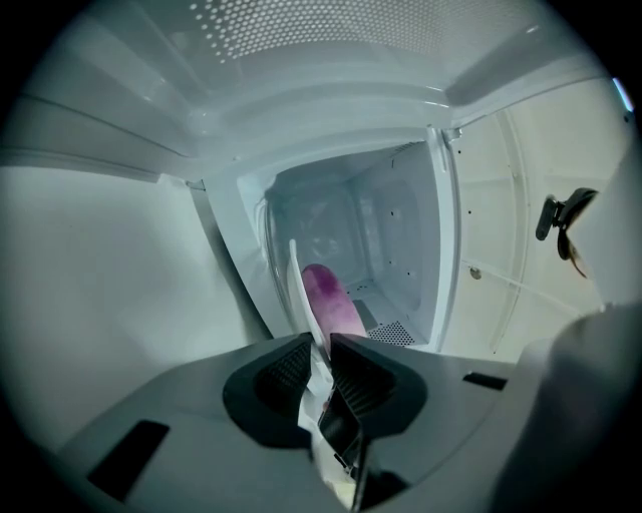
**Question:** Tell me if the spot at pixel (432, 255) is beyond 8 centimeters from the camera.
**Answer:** yes

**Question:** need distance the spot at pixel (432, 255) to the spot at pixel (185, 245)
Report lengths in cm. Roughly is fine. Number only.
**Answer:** 24

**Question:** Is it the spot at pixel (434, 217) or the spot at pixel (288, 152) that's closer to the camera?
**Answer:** spot at pixel (288, 152)

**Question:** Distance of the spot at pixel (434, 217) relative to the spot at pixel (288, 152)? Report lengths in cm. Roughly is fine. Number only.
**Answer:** 15

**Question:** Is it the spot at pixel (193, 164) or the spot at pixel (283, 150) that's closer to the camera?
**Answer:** spot at pixel (193, 164)

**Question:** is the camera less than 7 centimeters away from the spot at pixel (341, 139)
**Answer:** no

